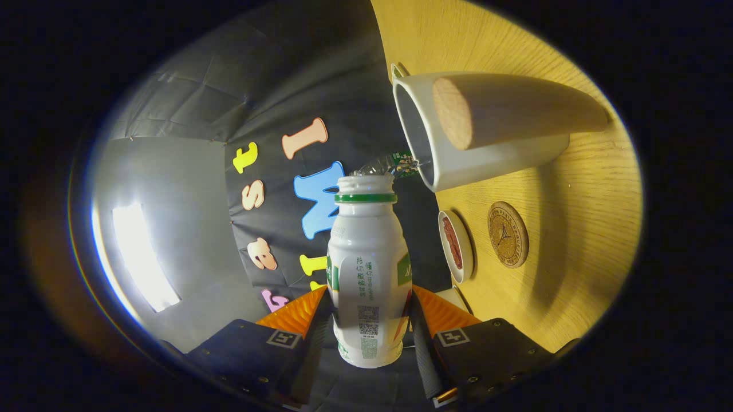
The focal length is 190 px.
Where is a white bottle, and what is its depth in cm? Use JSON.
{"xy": [368, 269], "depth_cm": 9.5}
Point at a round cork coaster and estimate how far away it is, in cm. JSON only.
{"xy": [507, 234], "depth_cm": 18.3}
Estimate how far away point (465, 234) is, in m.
0.33
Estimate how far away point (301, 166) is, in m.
0.83
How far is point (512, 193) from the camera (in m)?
0.16
